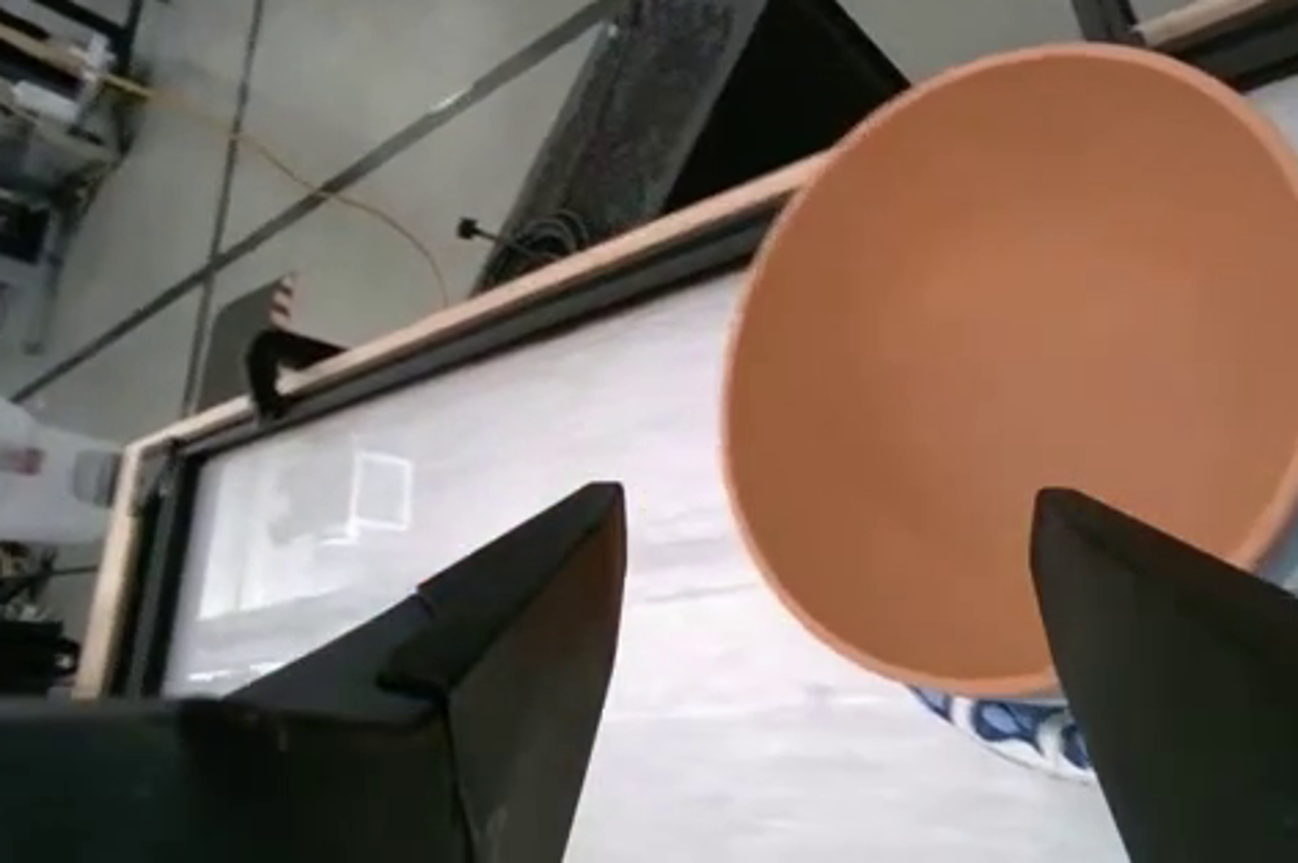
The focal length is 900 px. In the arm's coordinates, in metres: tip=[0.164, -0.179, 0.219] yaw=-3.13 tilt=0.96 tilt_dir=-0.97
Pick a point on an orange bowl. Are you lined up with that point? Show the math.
Orange bowl: at (1005, 218)
Going straight down, the gripper lands at: (1248, 656)
Offset right in the picture: about -0.018 m
Offset up in the picture: about 0.108 m
Picture right, in the arm's axes = (cos(yaw), sin(yaw)) = (cos(-3.13), sin(-3.13)) = (-1.000, -0.012)
Picture up, in the arm's axes = (-sin(yaw), cos(yaw)) = (0.012, -1.000)
Move = offset right * picture right + offset up * picture up = -0.018 * (-1.000, -0.012) + 0.108 * (0.012, -1.000) = (0.019, -0.108) m
Target = tip + move = (0.164, -0.179) + (0.019, -0.108) = (0.183, -0.287) m
Length of the move = sqrt(0.019^2 + (-0.108)^2) = 0.110 m
Lined up (within 0.02 m)? 0.110 >= 0.02, so no
